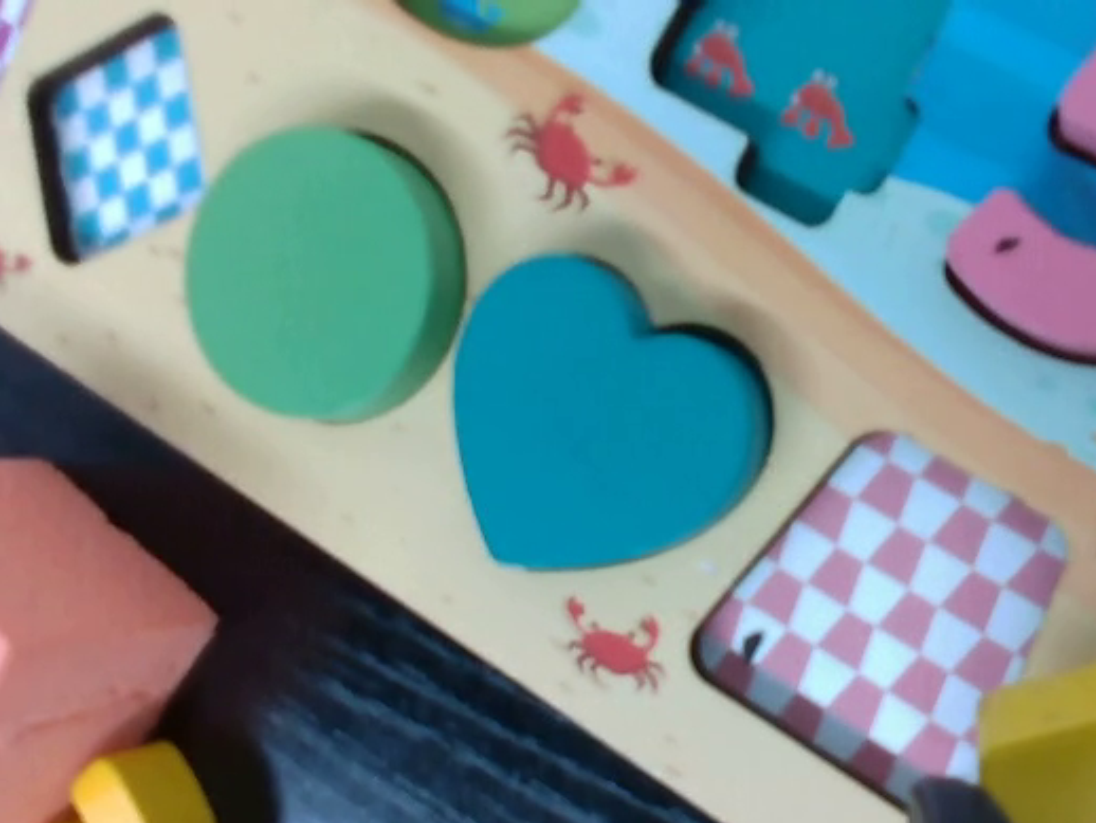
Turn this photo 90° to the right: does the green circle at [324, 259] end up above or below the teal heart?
above
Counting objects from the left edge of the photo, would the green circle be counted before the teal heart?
yes
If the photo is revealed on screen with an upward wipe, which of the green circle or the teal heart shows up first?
the teal heart
